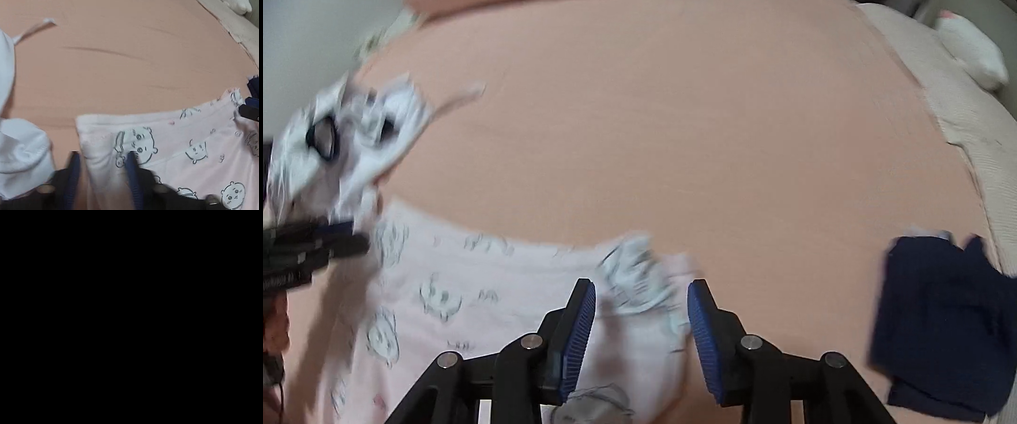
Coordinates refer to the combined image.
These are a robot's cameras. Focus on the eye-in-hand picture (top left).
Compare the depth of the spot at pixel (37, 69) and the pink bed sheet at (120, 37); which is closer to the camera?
the spot at pixel (37, 69)
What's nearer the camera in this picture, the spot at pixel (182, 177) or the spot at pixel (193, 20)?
the spot at pixel (182, 177)
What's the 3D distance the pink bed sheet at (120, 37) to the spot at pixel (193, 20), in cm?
32.2 centimeters
